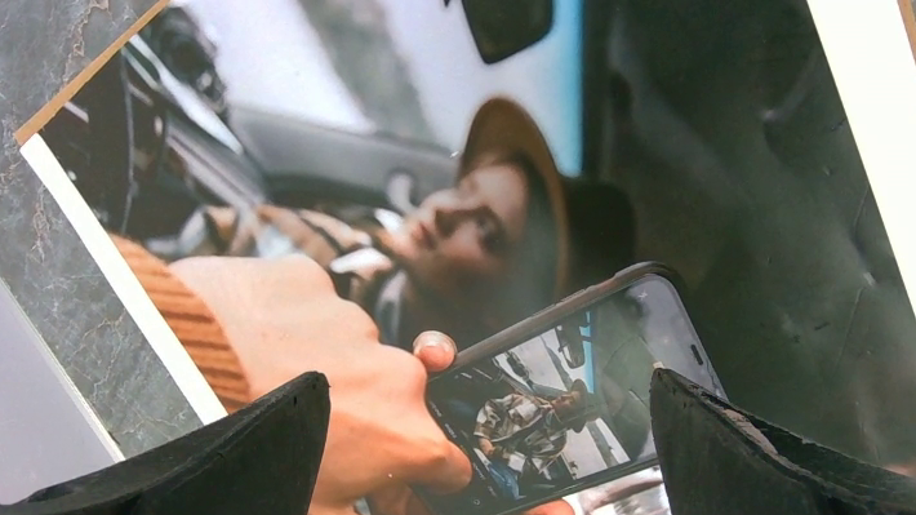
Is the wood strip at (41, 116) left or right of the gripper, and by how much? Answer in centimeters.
18.9 centimeters to the left.
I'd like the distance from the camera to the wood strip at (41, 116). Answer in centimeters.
23.4 centimeters.
